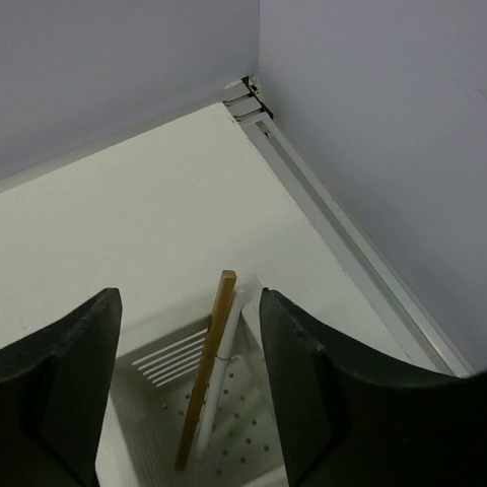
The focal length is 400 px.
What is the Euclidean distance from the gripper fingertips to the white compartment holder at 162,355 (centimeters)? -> 7.8 centimeters from the fingertips.
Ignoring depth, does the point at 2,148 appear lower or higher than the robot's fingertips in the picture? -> In the picture, the point at 2,148 appears higher than the robot's fingertips.
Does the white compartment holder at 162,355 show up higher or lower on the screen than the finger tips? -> In the image, the white compartment holder at 162,355 appears lower than the finger tips.
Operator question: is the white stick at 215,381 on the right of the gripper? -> Yes
